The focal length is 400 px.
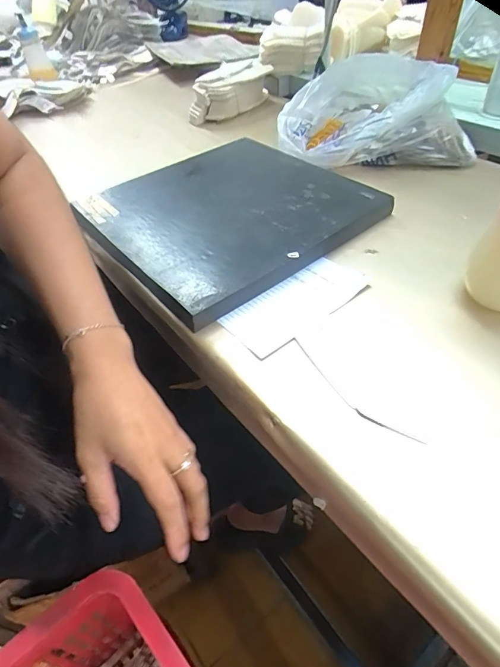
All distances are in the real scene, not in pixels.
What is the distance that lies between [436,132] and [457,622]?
1.880 feet

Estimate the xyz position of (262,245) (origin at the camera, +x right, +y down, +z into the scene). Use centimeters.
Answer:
(1.4, -9.9, 45.0)

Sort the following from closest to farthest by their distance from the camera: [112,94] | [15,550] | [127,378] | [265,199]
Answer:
[127,378] → [15,550] → [265,199] → [112,94]

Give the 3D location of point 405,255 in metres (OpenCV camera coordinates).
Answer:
(0.172, -0.087, 0.446)

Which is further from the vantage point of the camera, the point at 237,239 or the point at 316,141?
the point at 316,141

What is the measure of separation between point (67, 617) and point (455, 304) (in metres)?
0.475

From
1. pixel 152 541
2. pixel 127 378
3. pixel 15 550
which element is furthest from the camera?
pixel 152 541

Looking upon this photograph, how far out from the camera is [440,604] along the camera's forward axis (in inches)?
9.12

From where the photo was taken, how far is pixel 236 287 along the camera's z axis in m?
0.395

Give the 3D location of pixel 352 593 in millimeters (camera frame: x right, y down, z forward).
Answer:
(205, 520, 804)

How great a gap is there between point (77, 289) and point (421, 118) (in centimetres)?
53.3

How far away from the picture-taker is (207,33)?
3.961ft

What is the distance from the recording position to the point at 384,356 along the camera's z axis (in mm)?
387

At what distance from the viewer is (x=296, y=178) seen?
55.7cm

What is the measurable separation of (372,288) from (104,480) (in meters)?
0.303

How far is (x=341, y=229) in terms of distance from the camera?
1.491ft

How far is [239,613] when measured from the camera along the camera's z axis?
2.687ft

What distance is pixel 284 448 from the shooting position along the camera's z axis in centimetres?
31.5

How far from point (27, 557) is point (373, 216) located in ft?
1.698

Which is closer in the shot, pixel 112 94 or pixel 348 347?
pixel 348 347

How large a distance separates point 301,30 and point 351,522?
92.6 cm

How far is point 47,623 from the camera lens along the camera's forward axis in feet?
1.222
